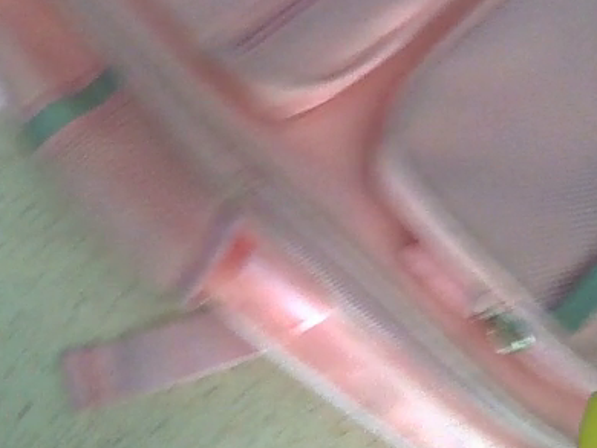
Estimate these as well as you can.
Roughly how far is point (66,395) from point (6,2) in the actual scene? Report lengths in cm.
16.3 cm.
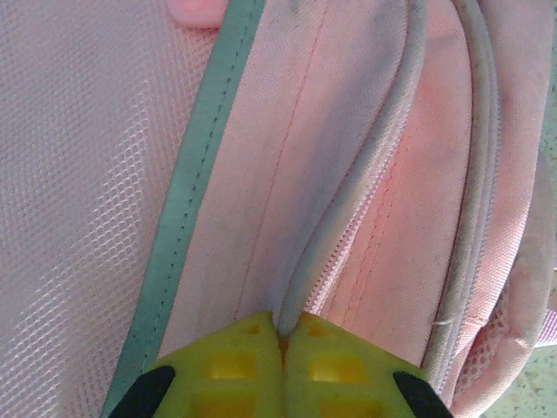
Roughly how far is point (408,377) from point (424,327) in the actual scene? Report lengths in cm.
4.1 cm.
